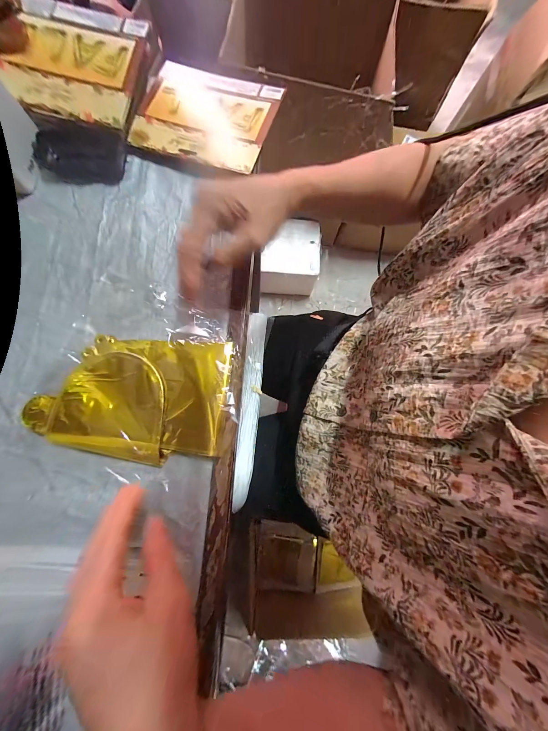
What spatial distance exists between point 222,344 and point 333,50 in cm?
137.4

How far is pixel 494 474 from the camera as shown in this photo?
0.539ft

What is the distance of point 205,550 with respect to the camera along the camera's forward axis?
0.269 m

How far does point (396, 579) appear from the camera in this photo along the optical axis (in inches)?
8.37

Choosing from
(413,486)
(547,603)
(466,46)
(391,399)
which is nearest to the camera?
(547,603)

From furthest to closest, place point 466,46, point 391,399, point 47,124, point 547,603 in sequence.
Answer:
1. point 466,46
2. point 47,124
3. point 391,399
4. point 547,603

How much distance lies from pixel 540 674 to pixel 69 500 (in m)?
0.393

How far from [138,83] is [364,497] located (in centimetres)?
62.0

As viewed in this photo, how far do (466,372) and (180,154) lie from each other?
441 millimetres

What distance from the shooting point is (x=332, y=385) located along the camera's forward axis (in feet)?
1.173

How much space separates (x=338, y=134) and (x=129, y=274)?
78.3 cm

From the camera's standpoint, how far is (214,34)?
907mm

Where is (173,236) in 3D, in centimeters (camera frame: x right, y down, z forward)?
(-13.8, -17.7, 35.7)

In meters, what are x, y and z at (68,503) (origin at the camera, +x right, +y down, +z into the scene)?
(-0.225, 0.151, 0.285)

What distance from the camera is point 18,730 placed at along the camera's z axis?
0.231 meters

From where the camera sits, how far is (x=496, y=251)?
200 millimetres

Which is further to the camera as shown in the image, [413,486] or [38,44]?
[38,44]

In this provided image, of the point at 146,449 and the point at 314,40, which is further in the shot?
the point at 314,40

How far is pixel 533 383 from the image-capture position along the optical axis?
0.148m

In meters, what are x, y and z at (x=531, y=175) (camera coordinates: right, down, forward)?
(0.196, -0.145, 0.199)

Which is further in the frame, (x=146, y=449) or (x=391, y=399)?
(x=146, y=449)

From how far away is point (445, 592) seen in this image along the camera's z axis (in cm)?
18.2

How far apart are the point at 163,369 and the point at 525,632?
0.348 m
